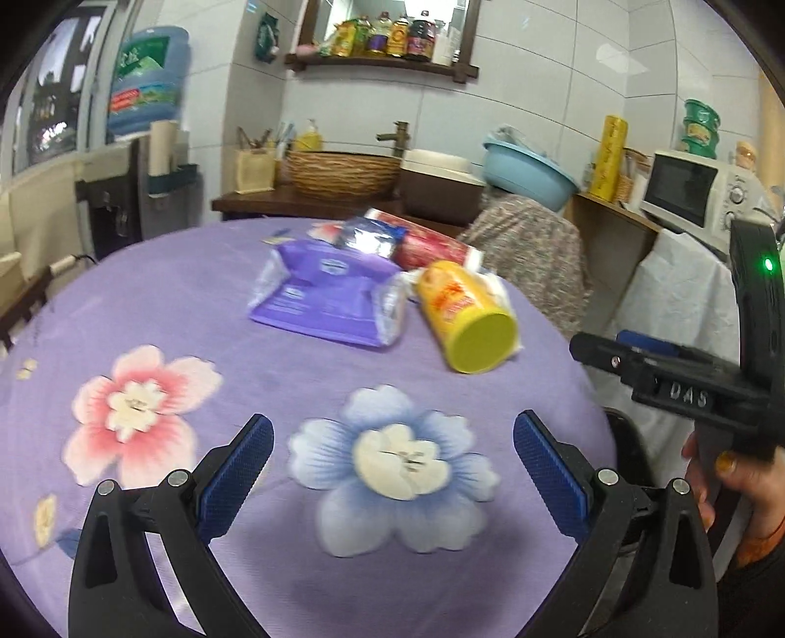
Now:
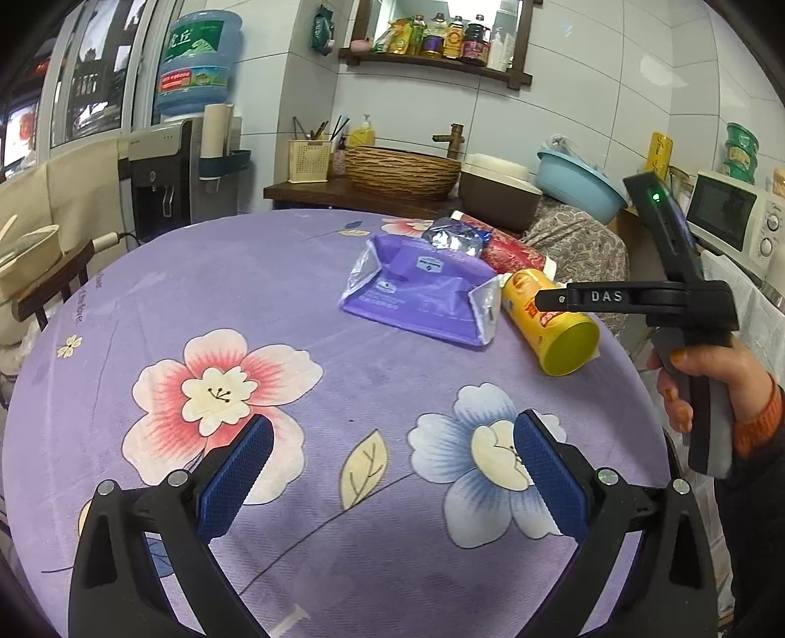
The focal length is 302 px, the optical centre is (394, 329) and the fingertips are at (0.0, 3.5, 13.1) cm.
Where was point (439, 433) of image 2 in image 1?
[322, 438]
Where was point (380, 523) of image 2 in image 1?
[254, 528]
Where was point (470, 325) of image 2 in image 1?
[372, 325]
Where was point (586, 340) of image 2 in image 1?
[500, 333]
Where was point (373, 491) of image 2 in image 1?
[251, 494]
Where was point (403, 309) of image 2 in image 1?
[307, 314]
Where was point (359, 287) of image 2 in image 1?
[267, 296]
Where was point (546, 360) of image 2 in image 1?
[454, 358]
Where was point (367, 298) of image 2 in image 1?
[274, 306]
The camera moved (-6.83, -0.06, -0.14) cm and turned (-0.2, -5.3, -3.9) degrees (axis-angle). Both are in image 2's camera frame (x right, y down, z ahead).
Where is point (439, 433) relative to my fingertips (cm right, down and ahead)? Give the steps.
Same point in image 1: (322, 438)
Lens distortion: too large to triangulate
Estimated depth ≈ 20.2 cm
Right of the camera ≈ 3.2 cm
Down from the camera ≈ 7.3 cm
From the fingertips = (right, down, depth) - fingertips = (3.2, 7.3, 20.2) - (0.0, 3.5, 13.1) = (3.2, 3.8, 7.1) cm
Would closing now pinch that exact spot? no
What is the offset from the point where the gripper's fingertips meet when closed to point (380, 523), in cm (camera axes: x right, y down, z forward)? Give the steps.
Same point in image 1: (254, 528)
Lens distortion: too large to triangulate
Estimated depth ≈ 14.3 cm
Right of the camera ≈ -0.7 cm
Down from the camera ≈ 10.8 cm
From the fingertips = (right, down, depth) - fingertips = (-0.7, 10.8, 14.3) - (0.0, 3.5, 13.1) = (-0.7, 7.3, 1.2) cm
Would closing now pinch that exact spot? no
